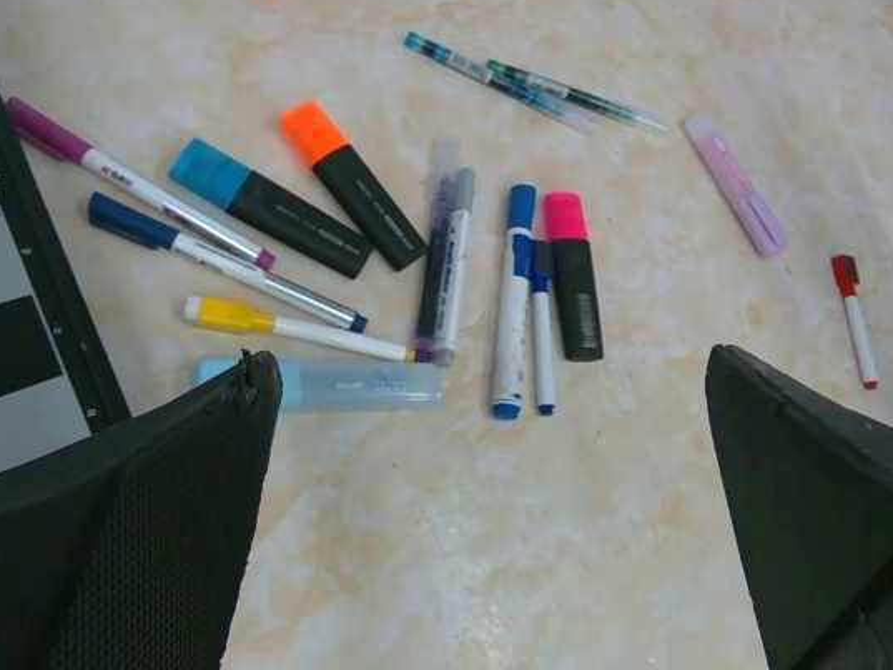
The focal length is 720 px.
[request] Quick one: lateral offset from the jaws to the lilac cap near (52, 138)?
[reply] left: 0.209 m
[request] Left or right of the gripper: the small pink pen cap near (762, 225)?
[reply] right
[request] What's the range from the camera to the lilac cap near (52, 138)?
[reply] around 0.334 m
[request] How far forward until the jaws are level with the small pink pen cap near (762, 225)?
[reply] around 0.279 m
